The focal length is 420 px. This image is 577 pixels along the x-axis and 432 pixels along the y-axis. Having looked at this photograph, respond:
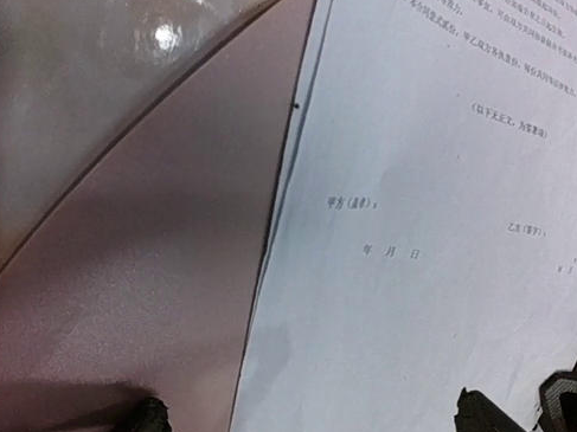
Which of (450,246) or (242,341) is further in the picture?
(450,246)

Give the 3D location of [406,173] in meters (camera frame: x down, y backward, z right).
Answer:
(-0.013, -0.128, 0.037)

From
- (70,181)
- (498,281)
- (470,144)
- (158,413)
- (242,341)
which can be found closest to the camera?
(70,181)

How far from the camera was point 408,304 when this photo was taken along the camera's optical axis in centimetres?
14.3

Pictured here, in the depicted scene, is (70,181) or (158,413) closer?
(70,181)

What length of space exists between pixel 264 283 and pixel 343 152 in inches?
1.64

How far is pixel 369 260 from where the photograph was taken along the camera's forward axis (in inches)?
5.08

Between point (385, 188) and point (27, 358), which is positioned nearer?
point (27, 358)

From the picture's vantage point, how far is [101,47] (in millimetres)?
59

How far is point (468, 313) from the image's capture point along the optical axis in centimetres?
16.1

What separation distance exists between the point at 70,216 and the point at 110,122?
0.017 metres

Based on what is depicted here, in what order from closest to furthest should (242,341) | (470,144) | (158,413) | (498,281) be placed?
(158,413) → (242,341) → (470,144) → (498,281)

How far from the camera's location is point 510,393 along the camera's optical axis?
0.195m

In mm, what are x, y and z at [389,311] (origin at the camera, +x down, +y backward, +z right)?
(33, -140, 35)

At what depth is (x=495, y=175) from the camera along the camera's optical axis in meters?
0.149

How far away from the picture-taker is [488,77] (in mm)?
137

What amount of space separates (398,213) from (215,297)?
0.064 meters

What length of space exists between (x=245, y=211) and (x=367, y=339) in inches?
2.72

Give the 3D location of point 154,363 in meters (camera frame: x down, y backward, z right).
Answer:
(0.035, -0.092, -0.032)

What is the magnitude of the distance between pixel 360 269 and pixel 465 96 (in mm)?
71

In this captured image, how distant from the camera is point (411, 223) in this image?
0.134 meters

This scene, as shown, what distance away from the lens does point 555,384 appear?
0.660ft

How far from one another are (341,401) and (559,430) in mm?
179
